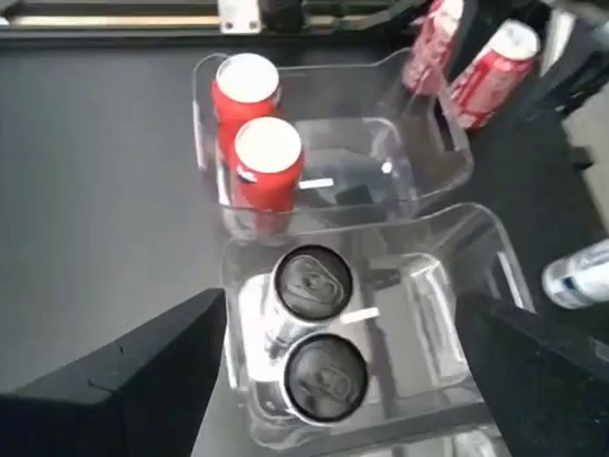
Where's the black-topped soda can at x=307, y=298 relative to the claw, left or right? Return JSON.

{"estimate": "left"}

How far forward must the end effector still travel before its fingertips come level with the black-topped soda can at x=307, y=298 (m)? Round it. Return JSON.

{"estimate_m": 0.14}

